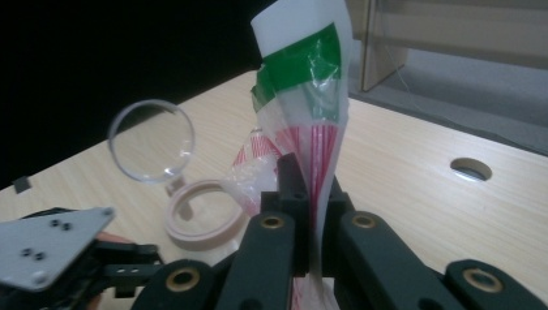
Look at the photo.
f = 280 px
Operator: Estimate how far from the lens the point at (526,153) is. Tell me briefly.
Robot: The depth is 40cm.
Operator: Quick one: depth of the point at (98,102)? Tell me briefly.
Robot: It's 75cm away.
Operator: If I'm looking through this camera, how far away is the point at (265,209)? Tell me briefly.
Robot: I'd say 8cm.
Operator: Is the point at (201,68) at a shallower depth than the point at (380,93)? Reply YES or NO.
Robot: YES
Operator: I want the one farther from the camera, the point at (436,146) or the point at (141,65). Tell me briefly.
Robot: The point at (141,65), by depth.
